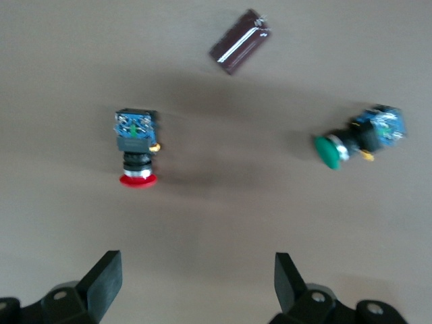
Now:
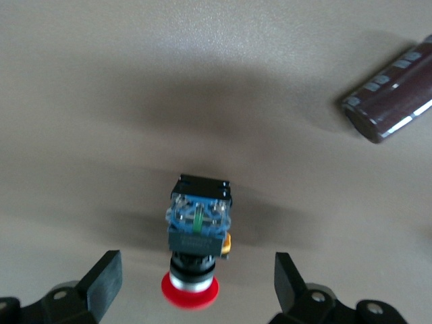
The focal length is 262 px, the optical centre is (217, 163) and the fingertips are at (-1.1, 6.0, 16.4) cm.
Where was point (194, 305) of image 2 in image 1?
[139, 185]
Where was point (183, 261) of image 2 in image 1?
[128, 157]
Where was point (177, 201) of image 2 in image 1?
[119, 118]
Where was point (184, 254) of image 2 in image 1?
[128, 153]
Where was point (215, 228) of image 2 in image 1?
[144, 133]
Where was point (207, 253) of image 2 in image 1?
[142, 151]
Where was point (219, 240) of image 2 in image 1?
[147, 141]
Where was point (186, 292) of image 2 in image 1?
[134, 178]
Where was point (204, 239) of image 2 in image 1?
[138, 141]
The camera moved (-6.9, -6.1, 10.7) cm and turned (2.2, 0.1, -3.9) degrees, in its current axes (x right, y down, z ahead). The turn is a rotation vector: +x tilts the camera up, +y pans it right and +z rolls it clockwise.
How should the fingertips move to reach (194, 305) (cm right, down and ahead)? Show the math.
In image 1: (139, 185)
Lens distortion: small
Corrected for the turn = (139, 185) rotated by (-2.2, -0.1, 3.9) degrees = (137, 190)
Parallax in y = 190 − 305 = -115 px
Pixels from centre = 190 − 163 = 27 px
Depth = (focal length × move down − pixels from centre × move ahead) ÷ parallax = (262 × (-6.1) − 27 × 10.7) ÷ (-115) = (-1598.2 − 288.9) ÷ (-115) = -1887.1 ÷ (-115) = 16.4 cm
Right of the camera = (x − centre x) × depth ÷ focal length = (194 − 217) × 16.4 ÷ 262 = -1.4 cm
Down from the camera = (y − centre y) × depth ÷ focal length = (305 − 163) × 16.4 ÷ 262 = 8.9 cm
From the fingertips = (right, down, depth) − fingertips = (-1.4, 8.9, 16.4) − (-1.1, 6.0, 16.4) = (-0.3, 2.9, 0.0) cm
Between the fingers? no
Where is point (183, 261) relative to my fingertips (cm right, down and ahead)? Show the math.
In image 1: (128, 157)
Lens distortion: small
Corrected for the turn = (128, 157) rotated by (-2.2, -0.1, 3.9) degrees = (128, 161)
Parallax in y = 161 − 261 = -100 px
Pixels from centre = 161 − 163 = -2 px
Depth = (focal length × move down − pixels from centre × move ahead) ÷ parallax = (262 × (-6.1) − (-2) × 10.7) ÷ (-100) = (-1598.2 − (-21.4)) ÷ (-100) = -1576.8 ÷ (-100) = 15.8 cm
Right of the camera = (x − centre x) × depth ÷ focal length = (183 − 217) × 15.8 ÷ 262 = -2.1 cm
Down from the camera = (y − centre y) × depth ÷ focal length = (261 − 163) × 15.8 ÷ 262 = 5.9 cm
From the fingertips = (right, down, depth) − fingertips = (-2.1, 5.9, 15.8) − (-1.1, 6.0, 16.4) = (-1.0, -0.1, -0.6) cm
Between the fingers? yes
